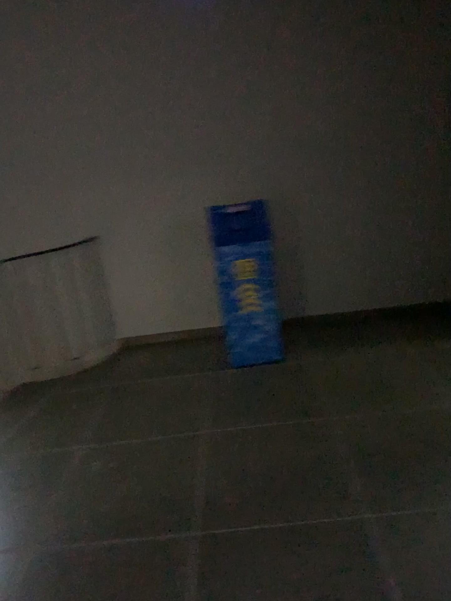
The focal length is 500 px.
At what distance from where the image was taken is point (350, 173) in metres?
3.67

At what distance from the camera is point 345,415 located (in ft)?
8.57

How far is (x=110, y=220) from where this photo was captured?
378 cm

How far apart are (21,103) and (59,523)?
9.27ft

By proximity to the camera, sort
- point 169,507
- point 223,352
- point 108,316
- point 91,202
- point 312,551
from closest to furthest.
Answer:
point 312,551 → point 169,507 → point 223,352 → point 91,202 → point 108,316

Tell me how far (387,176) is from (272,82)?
3.51ft

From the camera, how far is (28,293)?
13.0ft

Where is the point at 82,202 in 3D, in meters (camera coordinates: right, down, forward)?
(-1.06, -0.69, 3.74)

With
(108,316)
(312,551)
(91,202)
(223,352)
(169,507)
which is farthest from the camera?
(108,316)

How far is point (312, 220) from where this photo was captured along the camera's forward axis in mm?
3773

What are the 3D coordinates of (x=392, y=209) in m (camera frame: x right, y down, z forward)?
(1.25, -0.63, 3.74)

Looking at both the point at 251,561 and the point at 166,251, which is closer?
the point at 251,561

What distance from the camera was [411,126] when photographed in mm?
3576

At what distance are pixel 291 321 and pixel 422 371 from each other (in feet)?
3.99

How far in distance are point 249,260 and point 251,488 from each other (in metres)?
1.46

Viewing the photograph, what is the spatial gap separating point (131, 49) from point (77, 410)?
2442 mm

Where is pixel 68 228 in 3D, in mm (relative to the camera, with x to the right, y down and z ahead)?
(-1185, -502, 3801)

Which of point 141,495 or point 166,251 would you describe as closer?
point 141,495

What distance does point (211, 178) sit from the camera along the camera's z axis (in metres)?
3.70

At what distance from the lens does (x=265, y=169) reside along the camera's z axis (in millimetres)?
3672

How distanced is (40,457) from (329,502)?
4.96 ft

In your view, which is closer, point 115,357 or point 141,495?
point 141,495

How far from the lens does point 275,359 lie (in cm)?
337
